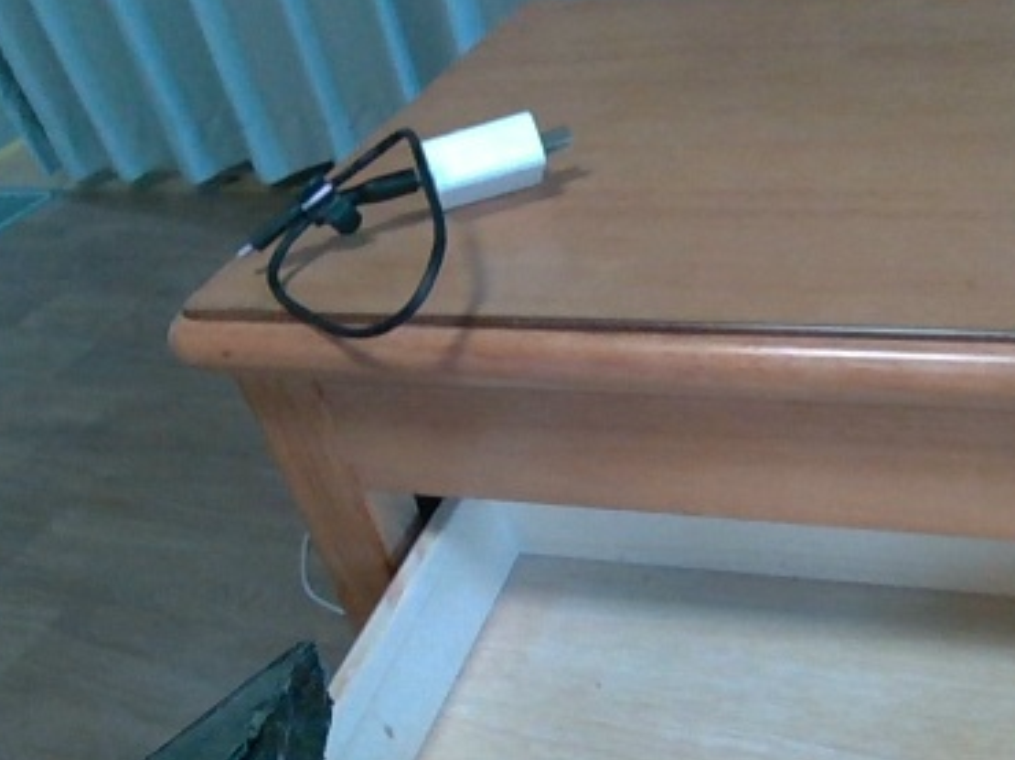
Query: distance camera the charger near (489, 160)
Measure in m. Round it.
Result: 0.44
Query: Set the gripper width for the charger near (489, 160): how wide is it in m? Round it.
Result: 0.03
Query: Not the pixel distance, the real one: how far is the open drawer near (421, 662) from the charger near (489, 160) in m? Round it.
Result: 0.22
